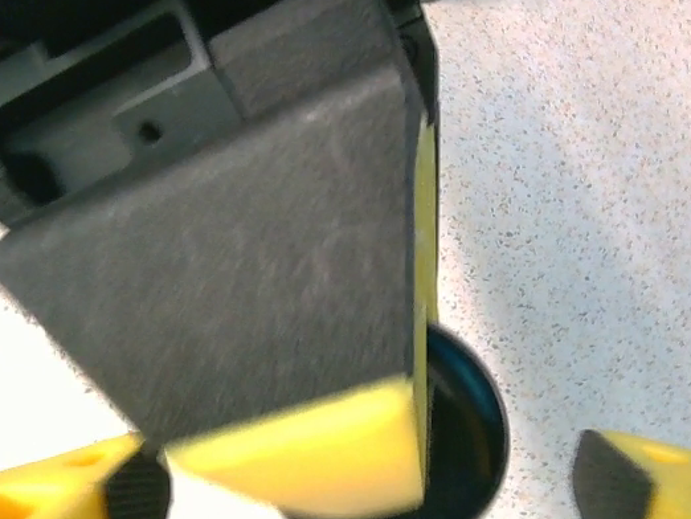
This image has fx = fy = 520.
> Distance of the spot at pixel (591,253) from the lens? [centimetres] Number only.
37.0
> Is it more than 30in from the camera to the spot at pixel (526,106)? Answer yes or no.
No.
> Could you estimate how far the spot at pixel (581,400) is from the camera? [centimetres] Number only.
32.5
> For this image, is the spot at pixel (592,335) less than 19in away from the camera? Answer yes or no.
Yes.
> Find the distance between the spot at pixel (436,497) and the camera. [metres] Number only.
0.098
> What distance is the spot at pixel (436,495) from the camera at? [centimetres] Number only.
9.8
